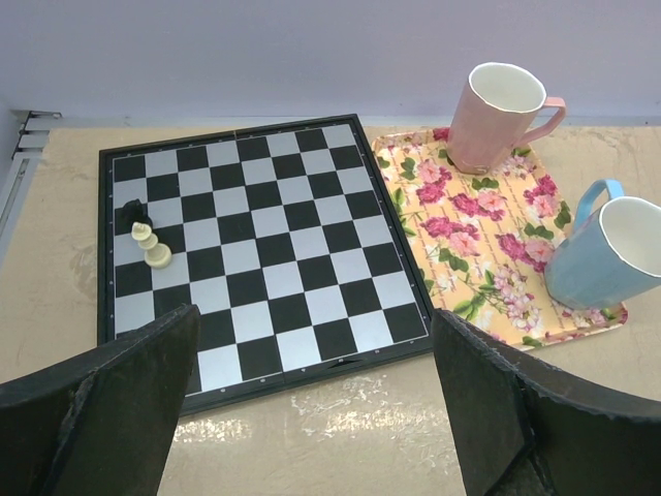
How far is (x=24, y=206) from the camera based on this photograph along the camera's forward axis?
449 millimetres

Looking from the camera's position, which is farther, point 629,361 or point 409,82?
point 409,82

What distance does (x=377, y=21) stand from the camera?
0.46 metres

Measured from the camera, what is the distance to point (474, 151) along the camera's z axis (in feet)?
1.54

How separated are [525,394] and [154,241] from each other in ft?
1.20

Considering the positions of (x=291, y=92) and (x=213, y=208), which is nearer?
(x=213, y=208)

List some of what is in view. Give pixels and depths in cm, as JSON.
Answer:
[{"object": "floral tray", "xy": [464, 226], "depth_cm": 47.1}, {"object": "chessboard", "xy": [259, 238], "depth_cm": 42.6}, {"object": "pink cup", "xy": [497, 114], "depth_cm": 41.2}]

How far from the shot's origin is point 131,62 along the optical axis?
0.48 meters

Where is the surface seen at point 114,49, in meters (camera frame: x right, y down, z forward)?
(-0.261, -0.237, 0.467)

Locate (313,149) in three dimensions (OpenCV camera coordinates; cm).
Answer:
(-2.9, -12.4, 49.0)

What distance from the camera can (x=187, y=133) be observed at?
20.26 inches

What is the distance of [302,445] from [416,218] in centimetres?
27.2

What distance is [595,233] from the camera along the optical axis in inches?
13.81

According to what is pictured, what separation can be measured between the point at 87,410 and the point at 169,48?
498 millimetres

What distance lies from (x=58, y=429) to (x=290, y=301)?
0.32 meters

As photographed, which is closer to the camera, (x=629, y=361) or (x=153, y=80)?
(x=629, y=361)

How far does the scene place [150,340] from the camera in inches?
4.28

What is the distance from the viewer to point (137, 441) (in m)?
0.10
